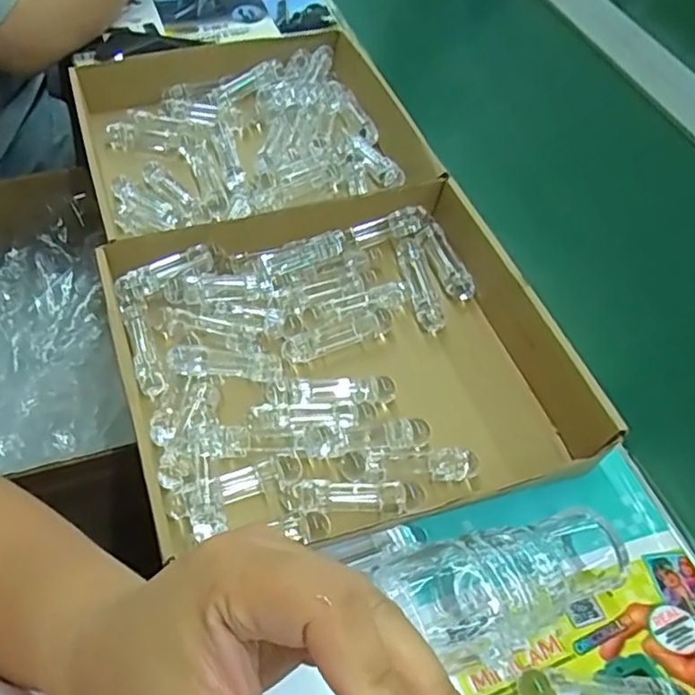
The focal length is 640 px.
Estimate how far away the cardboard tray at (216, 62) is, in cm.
65.6
